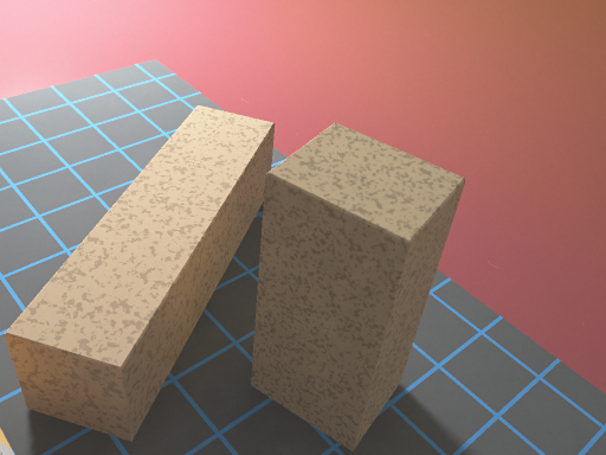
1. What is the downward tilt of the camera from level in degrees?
around 40°
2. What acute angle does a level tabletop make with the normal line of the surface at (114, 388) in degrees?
around 0°
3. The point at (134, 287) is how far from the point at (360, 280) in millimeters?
around 116 millimetres
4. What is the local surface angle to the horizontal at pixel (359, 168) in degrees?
around 0°
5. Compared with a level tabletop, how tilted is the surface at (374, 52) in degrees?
around 0°
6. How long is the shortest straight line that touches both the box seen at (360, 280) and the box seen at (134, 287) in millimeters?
around 42 millimetres
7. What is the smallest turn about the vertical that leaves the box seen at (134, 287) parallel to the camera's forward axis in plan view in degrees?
around 11°
